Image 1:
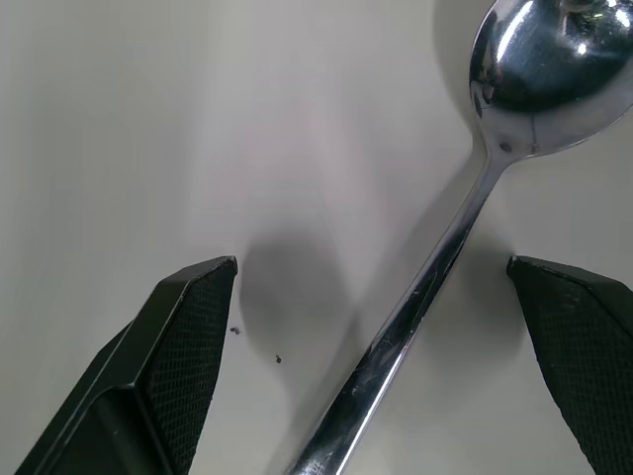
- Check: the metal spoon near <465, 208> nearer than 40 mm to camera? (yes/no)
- No
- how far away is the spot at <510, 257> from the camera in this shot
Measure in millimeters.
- 95 mm
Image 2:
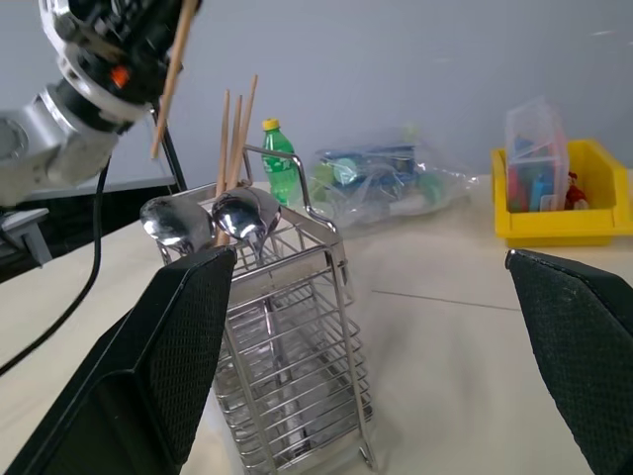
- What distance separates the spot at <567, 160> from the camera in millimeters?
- 403 mm
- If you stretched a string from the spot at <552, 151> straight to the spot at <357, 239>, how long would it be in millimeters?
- 249 mm
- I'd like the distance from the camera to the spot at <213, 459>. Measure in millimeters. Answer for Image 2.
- 259 mm
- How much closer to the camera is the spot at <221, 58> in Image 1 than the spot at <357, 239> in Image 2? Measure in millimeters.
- 427 mm
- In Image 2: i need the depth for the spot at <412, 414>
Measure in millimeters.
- 258 mm
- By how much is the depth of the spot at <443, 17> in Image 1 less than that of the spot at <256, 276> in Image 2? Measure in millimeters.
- 62 mm
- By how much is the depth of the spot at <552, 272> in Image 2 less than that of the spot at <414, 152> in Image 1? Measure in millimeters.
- 20 mm
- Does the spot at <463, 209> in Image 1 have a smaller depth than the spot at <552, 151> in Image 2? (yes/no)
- Yes
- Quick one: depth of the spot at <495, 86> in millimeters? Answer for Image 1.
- 93 mm
